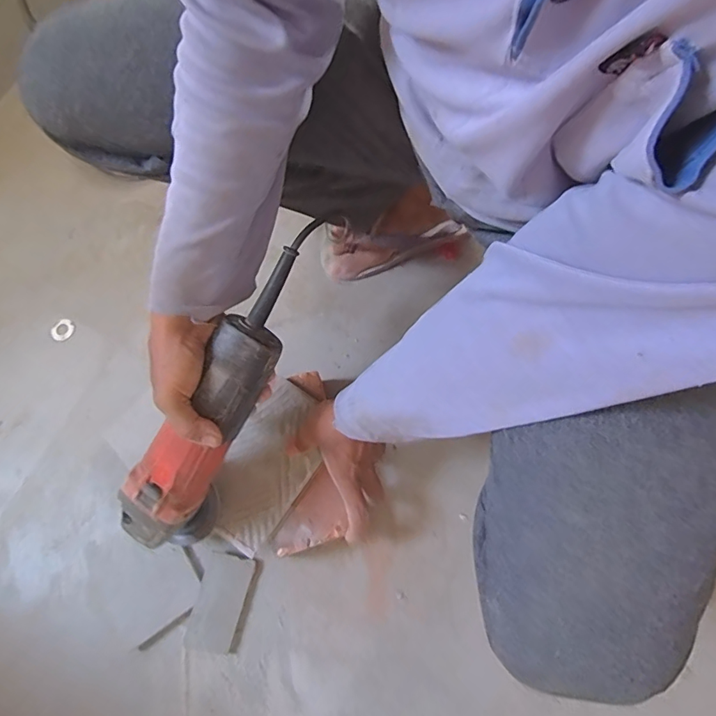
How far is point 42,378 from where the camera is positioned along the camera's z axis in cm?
60.6

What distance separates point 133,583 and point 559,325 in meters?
0.517

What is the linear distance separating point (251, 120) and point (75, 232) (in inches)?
19.59

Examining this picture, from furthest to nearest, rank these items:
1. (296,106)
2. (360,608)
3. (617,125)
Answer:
(360,608)
(296,106)
(617,125)

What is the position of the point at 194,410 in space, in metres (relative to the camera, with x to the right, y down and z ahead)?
(-0.132, 0.042, 0.384)

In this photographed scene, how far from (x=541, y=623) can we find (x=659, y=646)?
57 millimetres

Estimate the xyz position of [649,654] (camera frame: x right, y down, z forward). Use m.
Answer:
(0.149, 0.151, 0.243)

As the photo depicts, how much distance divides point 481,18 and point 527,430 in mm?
224

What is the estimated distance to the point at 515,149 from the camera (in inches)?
8.85

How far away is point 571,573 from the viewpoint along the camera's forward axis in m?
0.257

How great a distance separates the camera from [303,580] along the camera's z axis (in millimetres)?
518

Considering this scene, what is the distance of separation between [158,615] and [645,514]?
1.593 ft

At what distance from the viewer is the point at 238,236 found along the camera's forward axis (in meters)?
0.373

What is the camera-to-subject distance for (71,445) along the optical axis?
1.882 ft

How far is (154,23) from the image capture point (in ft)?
1.182

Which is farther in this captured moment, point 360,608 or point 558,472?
point 360,608

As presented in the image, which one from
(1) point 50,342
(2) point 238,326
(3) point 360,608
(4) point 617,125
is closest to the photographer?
(4) point 617,125

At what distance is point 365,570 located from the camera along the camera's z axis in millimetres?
519

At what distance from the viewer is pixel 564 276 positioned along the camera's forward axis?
8.88 inches

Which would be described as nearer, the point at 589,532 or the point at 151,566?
the point at 589,532

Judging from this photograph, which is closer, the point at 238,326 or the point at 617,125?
the point at 617,125

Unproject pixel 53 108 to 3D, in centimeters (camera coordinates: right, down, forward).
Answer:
(-23.1, -18.9, 36.1)

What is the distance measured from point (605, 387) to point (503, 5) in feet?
0.584
